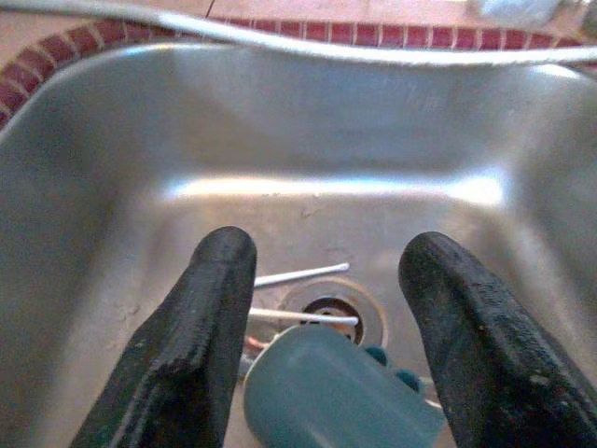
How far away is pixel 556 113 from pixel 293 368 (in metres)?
0.27

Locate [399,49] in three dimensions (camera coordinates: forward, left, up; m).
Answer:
(0.257, -0.070, 0.120)

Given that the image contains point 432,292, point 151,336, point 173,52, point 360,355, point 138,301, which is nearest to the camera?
point 151,336

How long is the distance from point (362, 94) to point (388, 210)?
0.12 metres

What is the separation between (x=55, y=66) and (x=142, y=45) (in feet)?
0.19

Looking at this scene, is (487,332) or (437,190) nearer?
(487,332)

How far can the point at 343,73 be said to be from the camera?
0.27 meters

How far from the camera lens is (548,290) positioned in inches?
11.95

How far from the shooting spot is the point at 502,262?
12.79 inches

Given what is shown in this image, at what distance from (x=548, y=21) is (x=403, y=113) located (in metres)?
0.12

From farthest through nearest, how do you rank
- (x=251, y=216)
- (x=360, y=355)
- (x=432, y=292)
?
(x=251, y=216) > (x=360, y=355) > (x=432, y=292)

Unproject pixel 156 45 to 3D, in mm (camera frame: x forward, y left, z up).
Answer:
(258, 98, 123)

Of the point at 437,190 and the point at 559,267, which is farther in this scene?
the point at 437,190

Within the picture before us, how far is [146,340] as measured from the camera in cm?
6.1

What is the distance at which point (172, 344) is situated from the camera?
0.06m

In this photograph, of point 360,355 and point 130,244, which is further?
point 130,244

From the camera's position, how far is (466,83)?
277mm

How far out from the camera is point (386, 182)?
1.160ft

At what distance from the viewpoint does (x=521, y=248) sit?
32.9 centimetres

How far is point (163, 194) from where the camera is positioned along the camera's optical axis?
1.119 feet

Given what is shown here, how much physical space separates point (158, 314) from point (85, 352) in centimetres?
24.9

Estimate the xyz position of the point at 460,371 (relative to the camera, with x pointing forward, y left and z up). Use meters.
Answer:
(0.071, -0.031, -0.028)

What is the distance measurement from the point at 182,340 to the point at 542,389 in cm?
5.5
